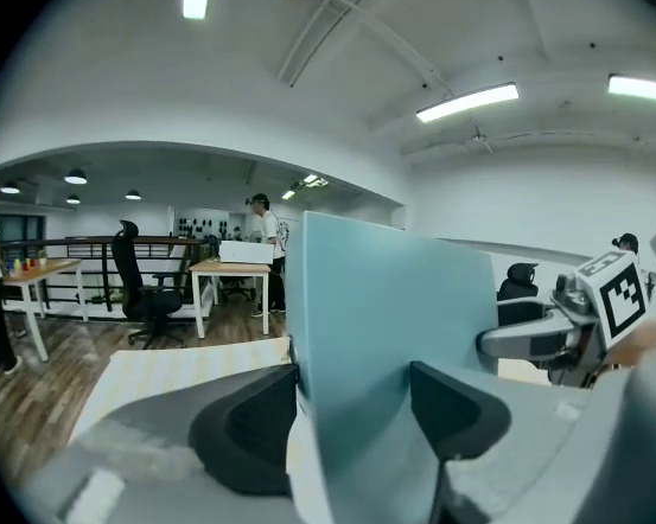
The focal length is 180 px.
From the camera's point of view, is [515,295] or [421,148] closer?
[515,295]

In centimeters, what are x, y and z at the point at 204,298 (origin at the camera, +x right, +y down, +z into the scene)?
(-191.1, 52.5, 250.3)

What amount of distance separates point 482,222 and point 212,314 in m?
4.166

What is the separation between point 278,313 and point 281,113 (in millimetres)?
2824

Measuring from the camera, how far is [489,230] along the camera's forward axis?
2051 mm

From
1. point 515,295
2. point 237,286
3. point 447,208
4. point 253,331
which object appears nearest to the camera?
point 515,295

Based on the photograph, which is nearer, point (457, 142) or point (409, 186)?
point (457, 142)

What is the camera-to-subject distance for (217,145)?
6.074 ft

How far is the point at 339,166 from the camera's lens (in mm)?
2619

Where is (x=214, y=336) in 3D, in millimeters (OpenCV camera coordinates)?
(-1247, 771, 1710)

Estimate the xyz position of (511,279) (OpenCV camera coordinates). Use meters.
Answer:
(1.381, 0.109, 0.940)

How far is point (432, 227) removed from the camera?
293.4 cm

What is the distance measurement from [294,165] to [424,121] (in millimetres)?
1782

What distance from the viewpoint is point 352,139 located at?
263.1 centimetres

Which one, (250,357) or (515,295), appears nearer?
(250,357)

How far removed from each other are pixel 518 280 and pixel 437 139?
282.9 centimetres

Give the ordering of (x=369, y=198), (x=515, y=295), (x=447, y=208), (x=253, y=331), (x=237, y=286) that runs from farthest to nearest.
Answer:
(x=369, y=198), (x=237, y=286), (x=447, y=208), (x=253, y=331), (x=515, y=295)

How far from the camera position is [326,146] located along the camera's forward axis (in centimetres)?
247.3

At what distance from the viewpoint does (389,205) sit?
390.8 cm

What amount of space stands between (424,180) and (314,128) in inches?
87.52

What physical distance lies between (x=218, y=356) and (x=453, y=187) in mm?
3592

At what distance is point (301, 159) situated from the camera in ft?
7.710

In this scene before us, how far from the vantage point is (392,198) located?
3.150 metres
